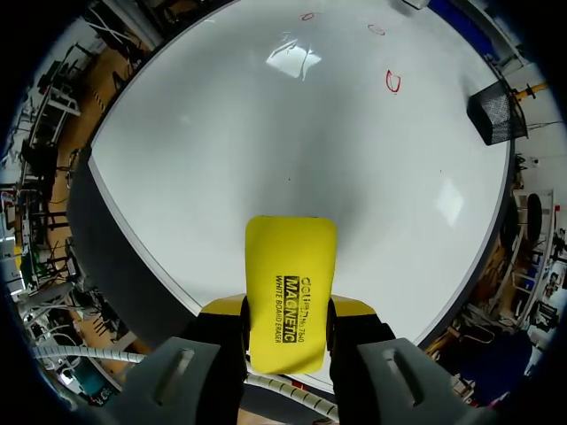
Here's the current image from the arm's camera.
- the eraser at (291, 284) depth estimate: 9 cm
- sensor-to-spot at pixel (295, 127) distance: 16 cm
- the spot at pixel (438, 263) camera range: 17 cm
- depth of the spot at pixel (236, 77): 16 cm
